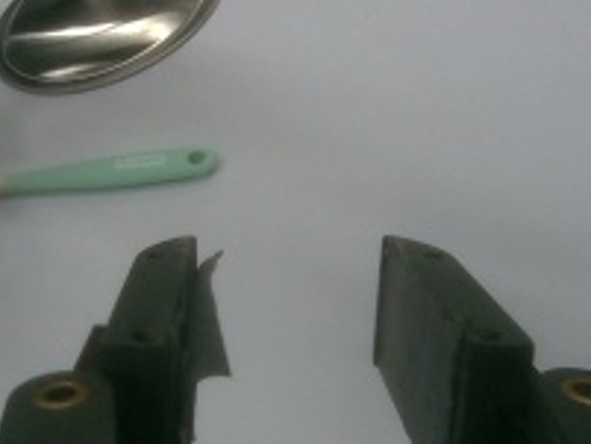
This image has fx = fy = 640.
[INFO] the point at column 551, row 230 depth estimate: 0.240 meters
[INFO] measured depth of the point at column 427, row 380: 0.084 meters
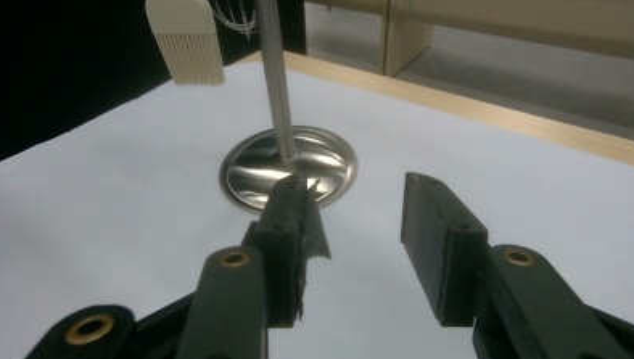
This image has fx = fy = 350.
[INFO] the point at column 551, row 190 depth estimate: 0.333 meters
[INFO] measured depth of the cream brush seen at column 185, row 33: 0.168 meters
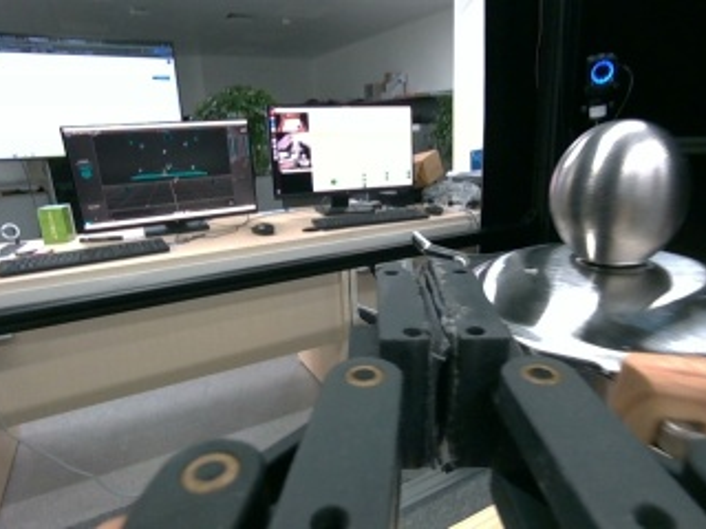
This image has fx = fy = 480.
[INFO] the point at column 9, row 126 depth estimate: 3.281 meters
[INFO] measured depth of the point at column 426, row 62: 4.482 meters
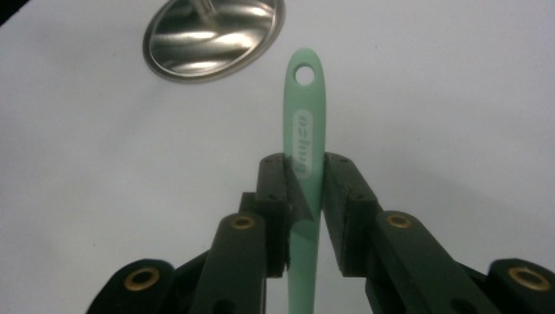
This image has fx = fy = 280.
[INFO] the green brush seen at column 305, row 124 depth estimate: 0.089 meters
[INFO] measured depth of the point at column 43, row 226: 0.226 meters
